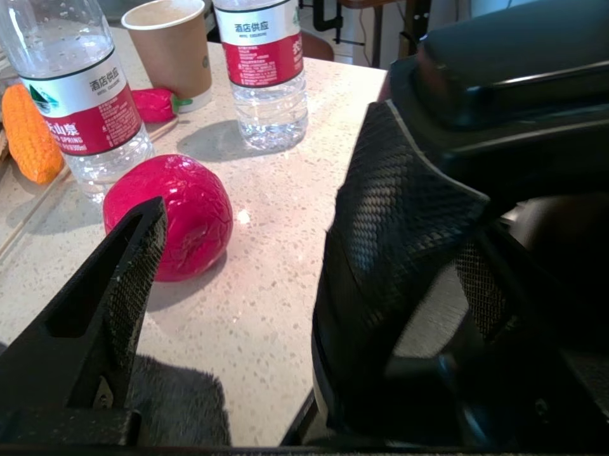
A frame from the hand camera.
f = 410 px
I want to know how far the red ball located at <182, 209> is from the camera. 23.2 centimetres.
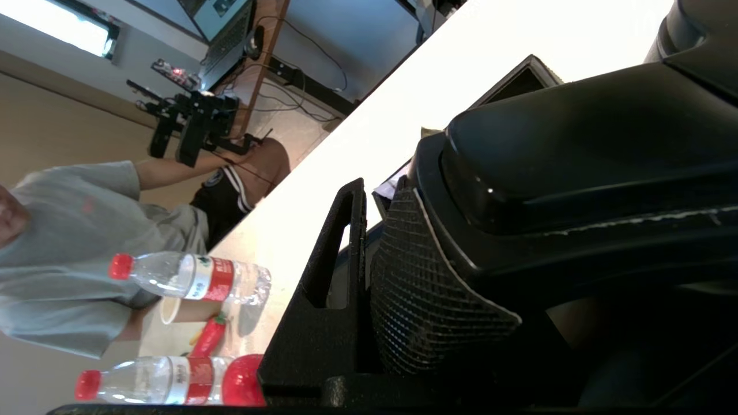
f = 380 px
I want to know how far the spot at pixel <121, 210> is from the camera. 112.7 centimetres.
